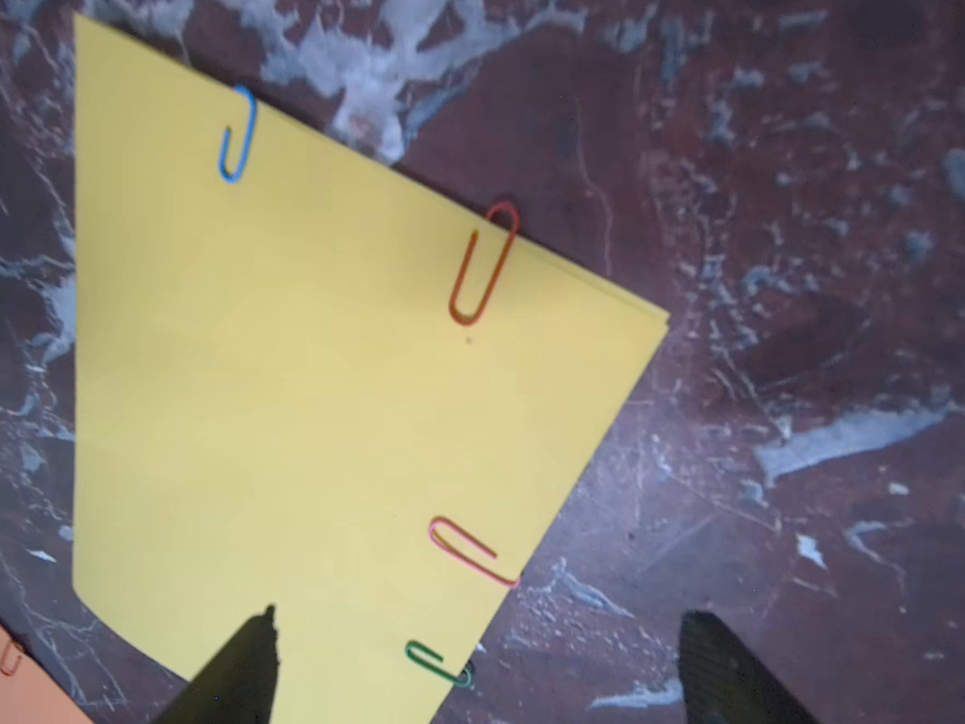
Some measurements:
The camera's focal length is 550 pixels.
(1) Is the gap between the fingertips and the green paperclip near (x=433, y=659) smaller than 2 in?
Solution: no
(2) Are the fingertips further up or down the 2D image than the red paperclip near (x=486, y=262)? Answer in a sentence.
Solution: In the 2D image, the fingertips appear further down.
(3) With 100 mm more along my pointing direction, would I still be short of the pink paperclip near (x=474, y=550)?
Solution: no
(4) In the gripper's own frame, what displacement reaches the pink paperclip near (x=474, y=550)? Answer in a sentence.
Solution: Measured from the fingertips in the end effector's frame, the pink paperclip near (x=474, y=550) lies 1 mm to the left, 32 mm down and 49 mm forward.
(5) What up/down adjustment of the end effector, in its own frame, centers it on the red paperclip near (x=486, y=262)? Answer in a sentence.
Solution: In the gripper's own frame, the vertical correction needed to align with the red paperclip near (x=486, y=262) is 45 mm up.
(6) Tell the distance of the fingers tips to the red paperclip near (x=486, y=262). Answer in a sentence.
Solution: The red paperclip near (x=486, y=262) sits 70 mm from the gripper's fingertips.
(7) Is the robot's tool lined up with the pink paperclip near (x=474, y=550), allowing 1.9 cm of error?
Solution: no
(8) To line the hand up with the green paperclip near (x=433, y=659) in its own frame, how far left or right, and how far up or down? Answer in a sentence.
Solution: The alignment correction needed for the green paperclip near (x=433, y=659) in the tool frame is 14 mm to the left and 78 mm down.
